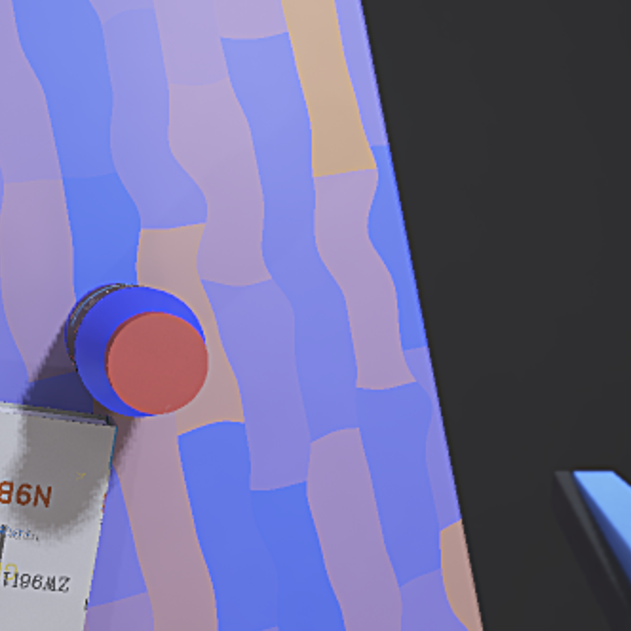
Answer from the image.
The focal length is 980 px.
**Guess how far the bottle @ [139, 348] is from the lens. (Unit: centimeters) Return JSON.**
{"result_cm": 29.0}

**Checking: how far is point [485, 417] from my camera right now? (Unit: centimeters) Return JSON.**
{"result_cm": 119.9}

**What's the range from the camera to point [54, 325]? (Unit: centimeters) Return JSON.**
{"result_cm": 40.7}

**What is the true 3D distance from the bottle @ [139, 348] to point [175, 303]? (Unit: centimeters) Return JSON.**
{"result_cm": 3.9}

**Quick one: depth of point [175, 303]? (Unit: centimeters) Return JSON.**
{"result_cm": 32.5}

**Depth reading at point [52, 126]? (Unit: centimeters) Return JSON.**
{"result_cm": 40.2}

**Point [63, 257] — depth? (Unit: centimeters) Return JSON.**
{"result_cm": 40.7}

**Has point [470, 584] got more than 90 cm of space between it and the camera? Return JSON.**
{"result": false}

